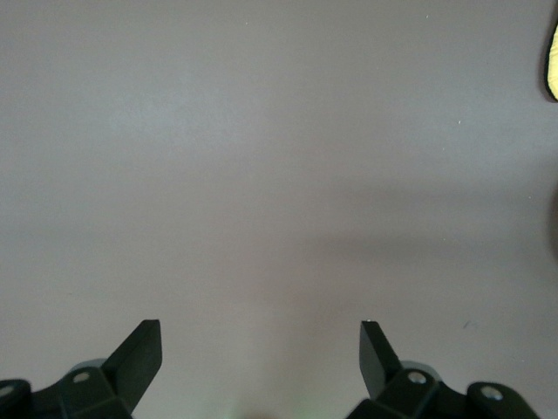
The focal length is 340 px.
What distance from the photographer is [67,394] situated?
9.8 centimetres

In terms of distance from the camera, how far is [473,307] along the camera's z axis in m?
0.640

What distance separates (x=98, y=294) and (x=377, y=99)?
2.070ft

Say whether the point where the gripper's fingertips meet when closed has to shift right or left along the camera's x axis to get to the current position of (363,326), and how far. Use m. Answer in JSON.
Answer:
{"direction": "right", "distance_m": 0.048}

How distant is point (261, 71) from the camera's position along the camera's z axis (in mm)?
569

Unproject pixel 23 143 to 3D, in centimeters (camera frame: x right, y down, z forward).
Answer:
(-46.3, -12.5, 59.9)

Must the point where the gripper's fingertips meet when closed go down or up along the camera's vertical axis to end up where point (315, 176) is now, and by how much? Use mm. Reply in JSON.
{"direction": "up", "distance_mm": 127}

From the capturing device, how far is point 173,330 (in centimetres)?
66.0

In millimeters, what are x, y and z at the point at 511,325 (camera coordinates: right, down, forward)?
(443, 216, 646)

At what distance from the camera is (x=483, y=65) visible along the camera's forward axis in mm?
561

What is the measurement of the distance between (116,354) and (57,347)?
71.2cm

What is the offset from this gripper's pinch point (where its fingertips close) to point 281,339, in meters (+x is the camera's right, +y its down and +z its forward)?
(0.009, 0.184, 0.495)

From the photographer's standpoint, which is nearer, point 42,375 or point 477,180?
point 477,180

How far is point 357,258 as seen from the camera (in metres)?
0.627

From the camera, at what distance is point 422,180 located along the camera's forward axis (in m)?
0.598

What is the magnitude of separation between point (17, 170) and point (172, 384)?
0.502m

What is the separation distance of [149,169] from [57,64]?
0.764 ft

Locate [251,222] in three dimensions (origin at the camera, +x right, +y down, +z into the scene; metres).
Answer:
(-0.055, 0.016, 0.618)

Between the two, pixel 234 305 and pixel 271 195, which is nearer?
pixel 271 195

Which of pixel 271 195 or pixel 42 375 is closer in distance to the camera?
pixel 271 195

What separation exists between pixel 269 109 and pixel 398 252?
0.348m

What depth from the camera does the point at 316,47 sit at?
22.08 inches

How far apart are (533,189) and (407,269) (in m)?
0.261

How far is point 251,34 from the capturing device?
559 millimetres

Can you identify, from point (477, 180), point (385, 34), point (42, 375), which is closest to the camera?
point (385, 34)

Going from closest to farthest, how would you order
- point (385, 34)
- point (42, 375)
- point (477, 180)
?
point (385, 34) < point (477, 180) < point (42, 375)

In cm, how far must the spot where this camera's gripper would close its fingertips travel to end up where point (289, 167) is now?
45.7
